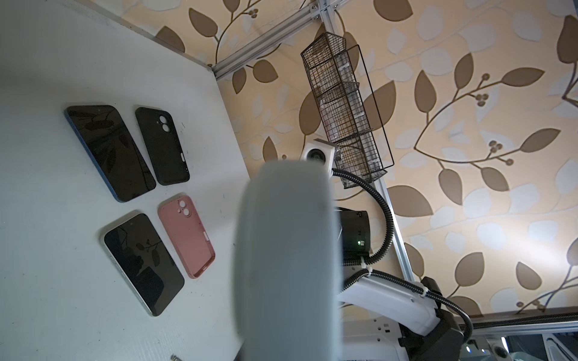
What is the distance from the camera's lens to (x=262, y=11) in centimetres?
57.3

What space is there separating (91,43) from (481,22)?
0.886 m

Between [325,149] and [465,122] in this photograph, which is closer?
[325,149]

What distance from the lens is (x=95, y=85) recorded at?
1.106ft

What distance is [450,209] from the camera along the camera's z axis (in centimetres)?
60.4

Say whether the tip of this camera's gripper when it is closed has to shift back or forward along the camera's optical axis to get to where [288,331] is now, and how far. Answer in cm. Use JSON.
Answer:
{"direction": "back", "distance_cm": 3.8}

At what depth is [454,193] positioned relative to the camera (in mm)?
596

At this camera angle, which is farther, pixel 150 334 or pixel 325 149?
pixel 150 334

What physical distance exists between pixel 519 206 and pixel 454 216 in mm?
152

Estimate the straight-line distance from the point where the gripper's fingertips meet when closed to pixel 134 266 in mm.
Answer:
325

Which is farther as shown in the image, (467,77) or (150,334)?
(467,77)

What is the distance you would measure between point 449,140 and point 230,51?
733mm

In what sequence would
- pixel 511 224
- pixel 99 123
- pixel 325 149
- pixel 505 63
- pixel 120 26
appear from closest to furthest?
1. pixel 325 149
2. pixel 99 123
3. pixel 120 26
4. pixel 505 63
5. pixel 511 224

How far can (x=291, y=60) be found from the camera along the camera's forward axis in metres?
0.687

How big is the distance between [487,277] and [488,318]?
4.77 inches

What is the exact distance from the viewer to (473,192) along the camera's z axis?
0.583 metres

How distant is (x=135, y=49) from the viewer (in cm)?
43.1

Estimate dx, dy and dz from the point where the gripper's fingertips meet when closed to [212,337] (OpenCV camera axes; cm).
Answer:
(-15.0, 24.0, 30.5)

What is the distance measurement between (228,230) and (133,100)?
337 mm

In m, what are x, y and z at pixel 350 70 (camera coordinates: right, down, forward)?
(0.184, -0.308, 0.600)

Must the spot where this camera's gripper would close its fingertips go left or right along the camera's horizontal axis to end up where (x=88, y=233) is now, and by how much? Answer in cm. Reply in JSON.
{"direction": "left", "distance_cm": 27.2}

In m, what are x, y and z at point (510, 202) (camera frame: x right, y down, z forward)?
(0.621, 0.056, 0.561)

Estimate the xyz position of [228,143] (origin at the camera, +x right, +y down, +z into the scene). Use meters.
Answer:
(-0.195, -0.113, 0.655)

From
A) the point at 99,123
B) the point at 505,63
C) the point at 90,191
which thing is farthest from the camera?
the point at 505,63

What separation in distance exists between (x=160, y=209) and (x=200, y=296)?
0.591 ft

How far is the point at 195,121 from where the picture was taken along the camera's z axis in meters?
0.537

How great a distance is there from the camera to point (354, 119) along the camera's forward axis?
2.001ft
